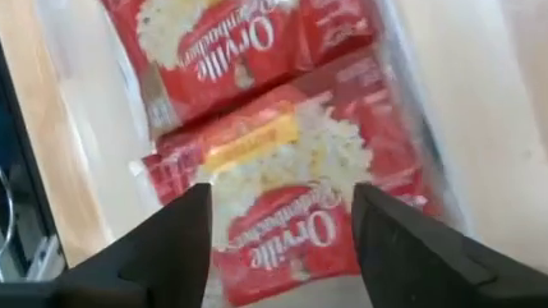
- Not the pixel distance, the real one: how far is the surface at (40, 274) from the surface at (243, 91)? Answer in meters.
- 0.249 m
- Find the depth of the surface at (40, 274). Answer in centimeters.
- 33.0 cm
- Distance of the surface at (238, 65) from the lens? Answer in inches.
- 8.4 in
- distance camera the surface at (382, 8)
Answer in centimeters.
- 23.0 cm
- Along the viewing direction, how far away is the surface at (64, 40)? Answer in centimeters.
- 30.8 cm
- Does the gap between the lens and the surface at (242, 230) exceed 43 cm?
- no
